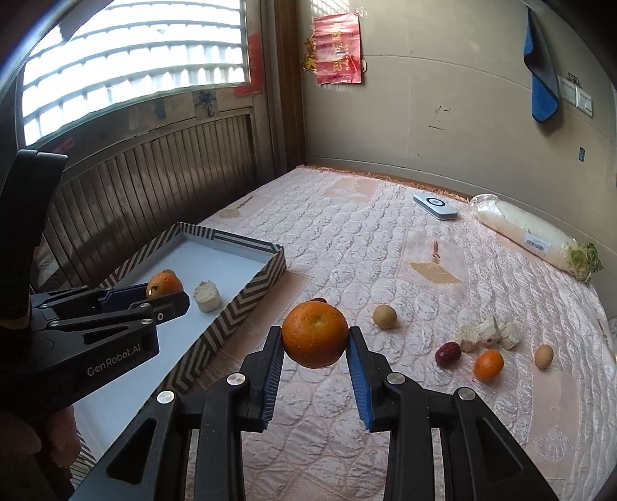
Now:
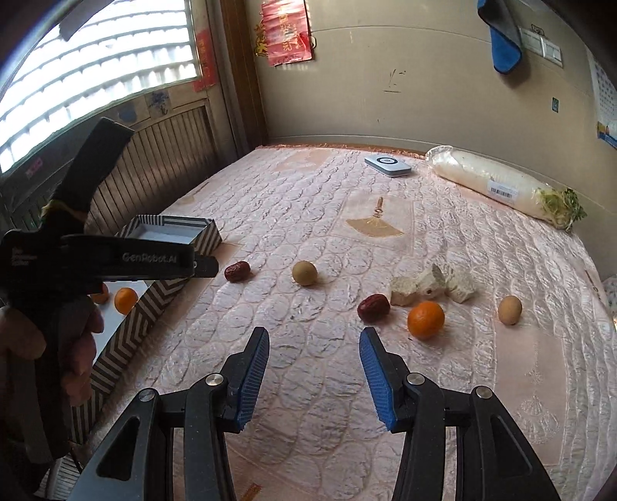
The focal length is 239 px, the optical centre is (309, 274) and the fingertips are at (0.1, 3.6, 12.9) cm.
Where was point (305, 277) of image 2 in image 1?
[388, 321]
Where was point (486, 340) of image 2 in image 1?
[526, 382]
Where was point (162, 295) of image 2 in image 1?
[228, 324]
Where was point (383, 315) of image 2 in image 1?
[455, 361]
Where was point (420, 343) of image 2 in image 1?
[482, 385]
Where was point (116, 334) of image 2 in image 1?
[176, 367]
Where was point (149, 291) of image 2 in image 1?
[217, 321]
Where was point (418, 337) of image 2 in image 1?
[481, 380]
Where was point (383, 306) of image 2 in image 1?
[457, 354]
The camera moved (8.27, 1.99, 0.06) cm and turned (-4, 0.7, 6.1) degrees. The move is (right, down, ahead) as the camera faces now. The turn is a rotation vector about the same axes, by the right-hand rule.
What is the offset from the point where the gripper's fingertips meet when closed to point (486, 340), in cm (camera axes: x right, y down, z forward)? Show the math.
Match in image 1: (526, 382)
Lens distortion: too large to triangulate
Depth by eye ≈ 16.2 cm
Right of the camera ≈ 15.6 cm
Down from the camera ≈ 5.9 cm
From the fingertips = (right, down, depth) - fingertips = (15.6, 5.9, 16.2) - (0.1, 3.6, 12.9) = (15.5, 2.3, 3.3) cm
If I closed now, would that point be between the fingertips? no
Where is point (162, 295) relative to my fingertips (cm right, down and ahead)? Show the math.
Match in image 1: (228, 324)
Lens distortion: too large to triangulate
Depth by eye ≈ 22.3 cm
Right of the camera ≈ -16.0 cm
Down from the camera ≈ 2.2 cm
From the fingertips = (right, down, depth) - fingertips = (-16.0, 2.2, 22.3) - (0.1, 3.6, 12.9) = (-16.1, -1.4, 9.4) cm
If I closed now, would that point be between the fingertips? no
